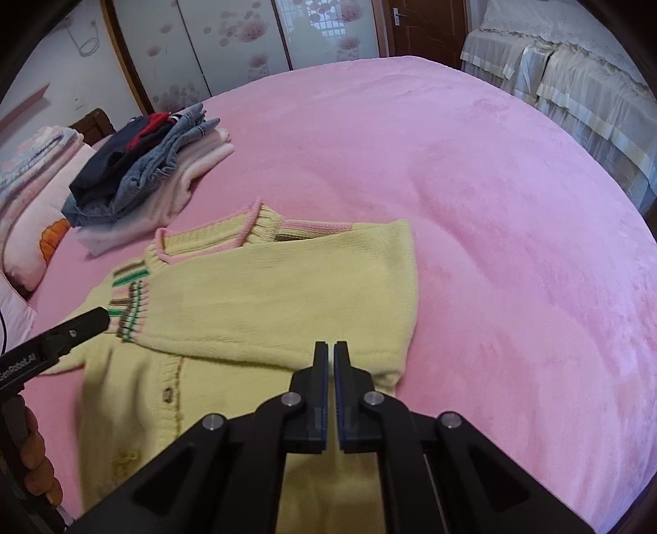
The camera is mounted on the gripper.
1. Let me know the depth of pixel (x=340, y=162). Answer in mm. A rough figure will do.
292mm
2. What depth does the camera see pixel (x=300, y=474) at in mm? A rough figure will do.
116mm
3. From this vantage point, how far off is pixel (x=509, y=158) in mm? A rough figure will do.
246mm
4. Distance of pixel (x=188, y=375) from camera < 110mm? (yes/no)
no
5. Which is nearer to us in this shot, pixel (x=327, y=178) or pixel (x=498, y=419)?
pixel (x=498, y=419)
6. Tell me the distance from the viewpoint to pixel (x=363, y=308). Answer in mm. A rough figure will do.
163mm
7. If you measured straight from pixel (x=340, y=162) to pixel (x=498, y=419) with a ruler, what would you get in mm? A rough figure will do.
311mm
